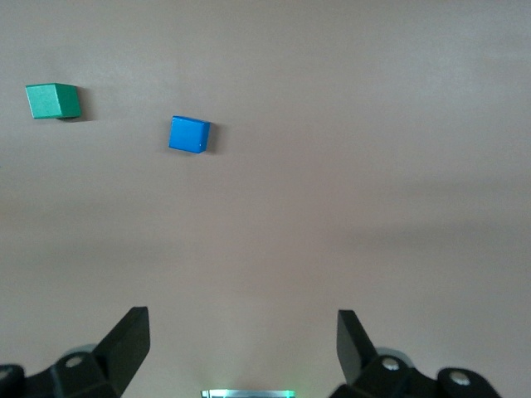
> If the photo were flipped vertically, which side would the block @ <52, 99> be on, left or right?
Left.
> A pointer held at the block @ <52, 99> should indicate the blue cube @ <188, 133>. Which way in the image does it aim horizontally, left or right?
Right.
